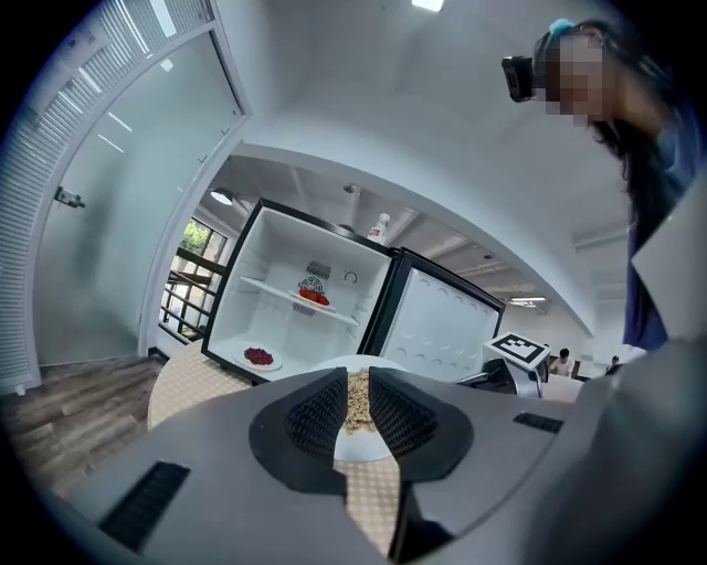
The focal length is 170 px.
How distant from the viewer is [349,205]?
11.771ft

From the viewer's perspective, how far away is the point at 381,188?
1425 mm

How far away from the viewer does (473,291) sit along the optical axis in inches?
16.72

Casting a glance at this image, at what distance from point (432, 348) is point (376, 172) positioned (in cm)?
147.9

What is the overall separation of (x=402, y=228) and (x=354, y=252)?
368.4 centimetres

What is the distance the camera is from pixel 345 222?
160.26 inches

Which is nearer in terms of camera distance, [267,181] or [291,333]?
[291,333]

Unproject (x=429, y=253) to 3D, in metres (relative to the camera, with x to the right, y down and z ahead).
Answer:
(1.902, -0.797, 4.078)

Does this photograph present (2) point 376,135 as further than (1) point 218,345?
Yes

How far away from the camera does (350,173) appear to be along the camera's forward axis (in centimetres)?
136.6

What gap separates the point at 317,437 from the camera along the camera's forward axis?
6.7 cm

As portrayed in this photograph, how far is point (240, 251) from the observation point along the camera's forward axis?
37.9 centimetres

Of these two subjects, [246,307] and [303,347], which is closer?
[246,307]

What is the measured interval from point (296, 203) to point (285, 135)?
107.44 inches

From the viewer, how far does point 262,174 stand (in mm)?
3015

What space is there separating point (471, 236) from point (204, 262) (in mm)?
2523

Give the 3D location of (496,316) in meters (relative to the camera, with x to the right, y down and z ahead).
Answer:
(0.443, 0.102, 0.429)

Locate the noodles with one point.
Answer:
[357, 397]
